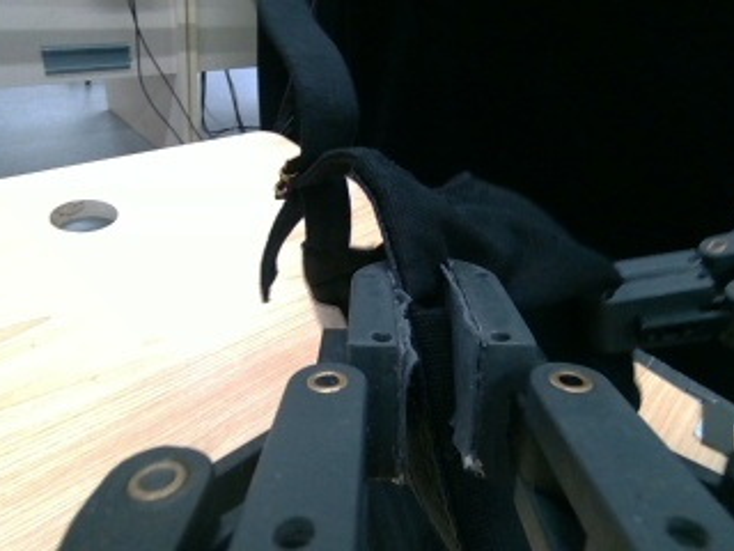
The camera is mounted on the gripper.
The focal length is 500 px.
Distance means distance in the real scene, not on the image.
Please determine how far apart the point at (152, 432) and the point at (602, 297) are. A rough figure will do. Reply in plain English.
About 232 mm, straight-line.
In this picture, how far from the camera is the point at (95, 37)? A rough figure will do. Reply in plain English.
It's about 1223 mm away.
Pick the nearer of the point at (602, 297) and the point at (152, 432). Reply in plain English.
The point at (602, 297), I think.
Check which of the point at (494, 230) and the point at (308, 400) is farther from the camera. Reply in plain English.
Looks like the point at (494, 230).
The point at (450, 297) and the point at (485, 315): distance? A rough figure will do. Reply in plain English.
The distance is about 13 mm.
